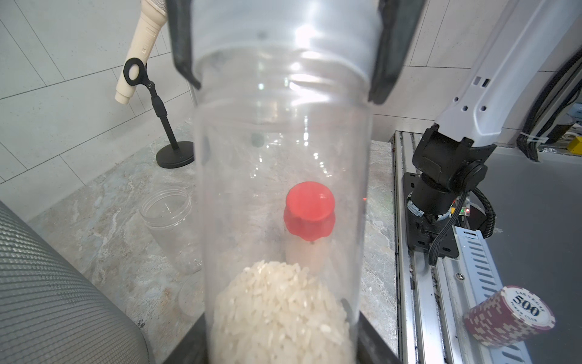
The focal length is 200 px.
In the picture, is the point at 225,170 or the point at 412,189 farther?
the point at 412,189

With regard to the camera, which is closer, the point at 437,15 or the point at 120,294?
the point at 120,294

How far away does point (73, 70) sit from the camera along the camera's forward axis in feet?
1.508

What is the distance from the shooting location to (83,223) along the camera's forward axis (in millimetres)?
393

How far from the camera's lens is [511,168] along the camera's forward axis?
1.572 ft

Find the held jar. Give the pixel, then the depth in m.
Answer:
(284, 194), 0.068 m

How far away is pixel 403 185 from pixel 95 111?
0.758 meters

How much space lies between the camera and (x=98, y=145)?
1.741 ft

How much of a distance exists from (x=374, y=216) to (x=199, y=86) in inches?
15.47

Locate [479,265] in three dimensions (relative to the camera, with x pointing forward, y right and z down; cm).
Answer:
(31.4, 30.6, 10.8)

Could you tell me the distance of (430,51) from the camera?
49.8cm

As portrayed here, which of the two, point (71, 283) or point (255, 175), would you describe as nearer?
point (255, 175)

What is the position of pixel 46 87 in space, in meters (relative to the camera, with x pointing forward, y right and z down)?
(0.428, -0.498, -0.206)

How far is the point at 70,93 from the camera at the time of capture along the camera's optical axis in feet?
1.521

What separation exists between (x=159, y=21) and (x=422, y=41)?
58.6cm

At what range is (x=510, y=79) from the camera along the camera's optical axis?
0.230m

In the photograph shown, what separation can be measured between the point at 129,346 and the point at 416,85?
740 millimetres

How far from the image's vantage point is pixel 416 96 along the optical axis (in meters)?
0.565
